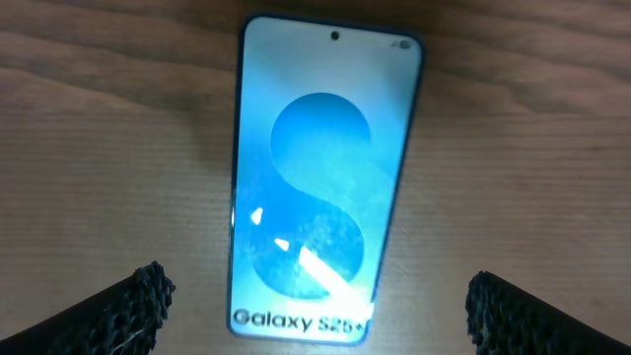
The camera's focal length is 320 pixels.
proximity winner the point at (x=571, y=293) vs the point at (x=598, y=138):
the point at (x=598, y=138)
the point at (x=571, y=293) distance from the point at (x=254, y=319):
17.5 centimeters
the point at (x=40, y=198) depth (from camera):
14.8 centimeters
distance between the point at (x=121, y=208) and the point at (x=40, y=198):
3.7 centimeters
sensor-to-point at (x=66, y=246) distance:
15.6 centimeters
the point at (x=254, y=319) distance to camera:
16.5 centimeters
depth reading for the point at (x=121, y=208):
15.1 centimeters
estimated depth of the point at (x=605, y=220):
16.5 centimeters
